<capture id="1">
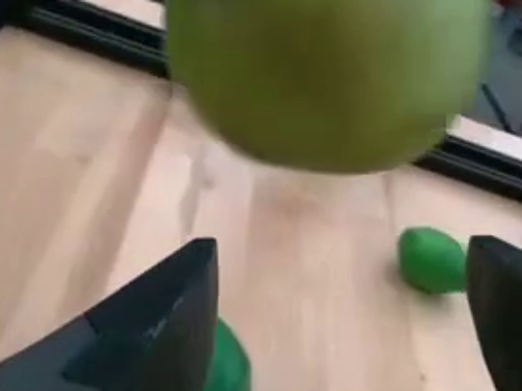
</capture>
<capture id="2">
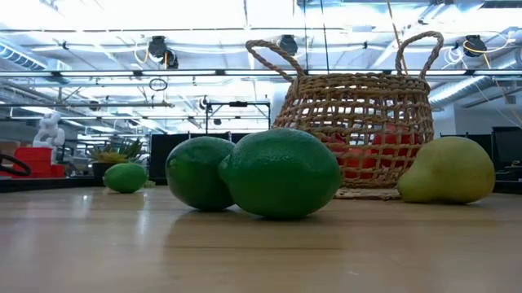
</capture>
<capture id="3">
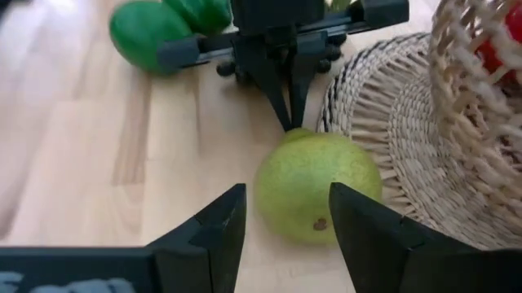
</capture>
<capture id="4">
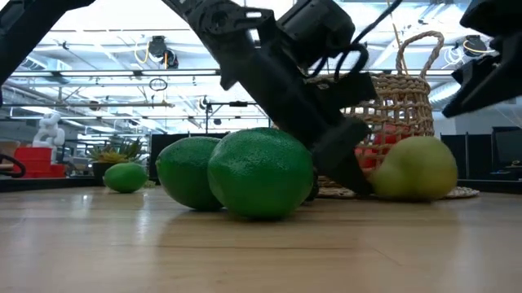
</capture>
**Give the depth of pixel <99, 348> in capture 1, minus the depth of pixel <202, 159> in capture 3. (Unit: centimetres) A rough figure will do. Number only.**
-16

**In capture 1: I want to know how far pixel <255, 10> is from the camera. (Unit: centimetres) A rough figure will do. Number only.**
10

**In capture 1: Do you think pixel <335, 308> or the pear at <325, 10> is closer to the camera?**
pear at <325, 10>

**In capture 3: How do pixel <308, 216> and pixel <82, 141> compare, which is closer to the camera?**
pixel <308, 216>

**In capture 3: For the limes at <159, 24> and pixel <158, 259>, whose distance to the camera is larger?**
limes at <159, 24>

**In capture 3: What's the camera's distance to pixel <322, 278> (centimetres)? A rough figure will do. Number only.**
18

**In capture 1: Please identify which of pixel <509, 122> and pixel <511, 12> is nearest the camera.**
pixel <511, 12>

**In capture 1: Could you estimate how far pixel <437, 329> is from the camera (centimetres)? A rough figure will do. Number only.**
50

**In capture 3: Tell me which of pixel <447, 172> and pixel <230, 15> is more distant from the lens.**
pixel <230, 15>

